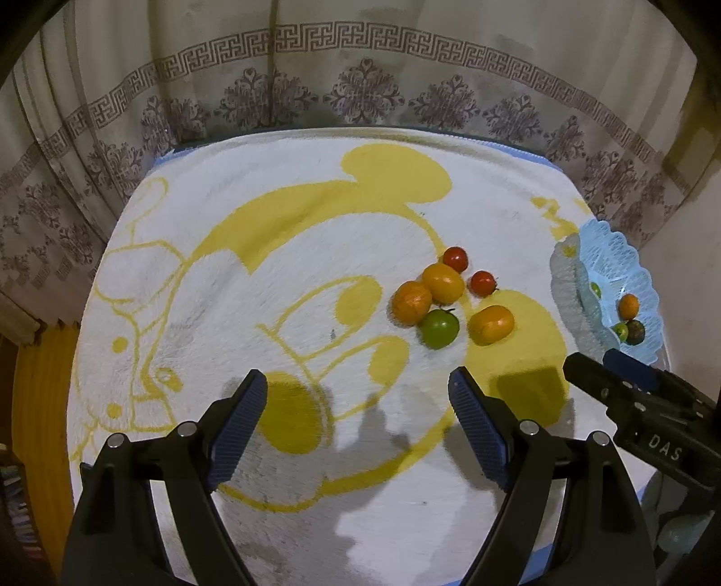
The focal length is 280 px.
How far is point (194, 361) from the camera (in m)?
0.220
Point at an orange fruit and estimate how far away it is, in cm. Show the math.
Position in the image: (411, 299)
Edges: (395, 318), (426, 287)
Span in the image = √((426 - 395)² + (318 - 287)²) = 44 px
Real span ≈ 3.9 cm
Depth = focal length × real span / span in the image = 280 × 3.9 / 44 = 24.8 cm
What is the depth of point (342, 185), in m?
0.325
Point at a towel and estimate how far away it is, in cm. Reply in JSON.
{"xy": [266, 253], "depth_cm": 27.4}
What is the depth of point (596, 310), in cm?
21.5
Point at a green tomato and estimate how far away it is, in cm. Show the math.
Position in the image: (439, 326)
Edges: (424, 343), (453, 314)
Span in the image = √((453 - 424)² + (343 - 314)²) = 41 px
Real span ≈ 3.6 cm
Depth = focal length × real span / span in the image = 280 × 3.6 / 41 = 24.6 cm
